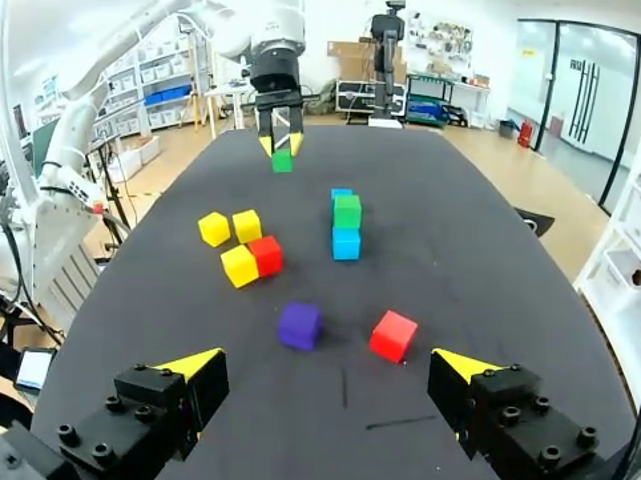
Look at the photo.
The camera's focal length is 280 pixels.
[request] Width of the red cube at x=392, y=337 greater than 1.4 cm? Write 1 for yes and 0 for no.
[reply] 1
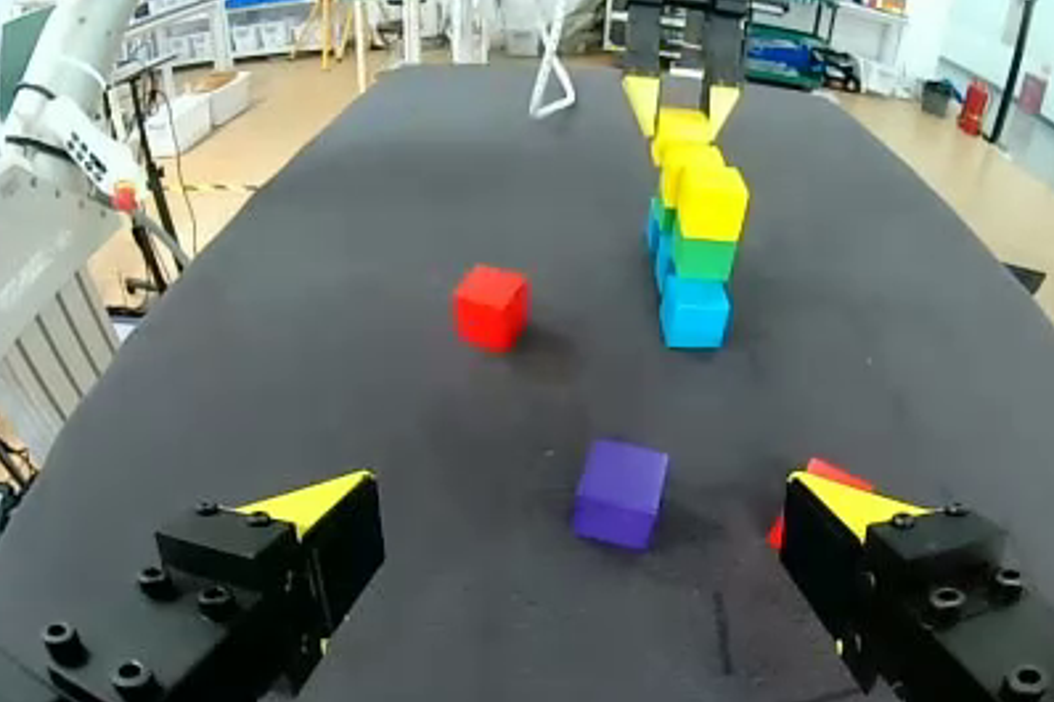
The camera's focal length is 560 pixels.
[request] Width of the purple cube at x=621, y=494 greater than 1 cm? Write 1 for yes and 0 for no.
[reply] 1
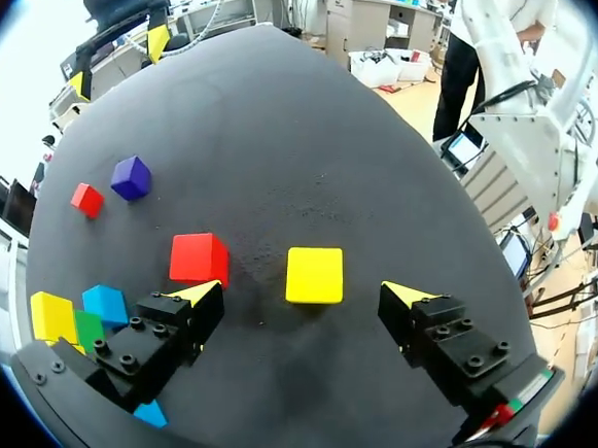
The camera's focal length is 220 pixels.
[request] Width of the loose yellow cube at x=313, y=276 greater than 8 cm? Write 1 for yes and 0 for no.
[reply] 0
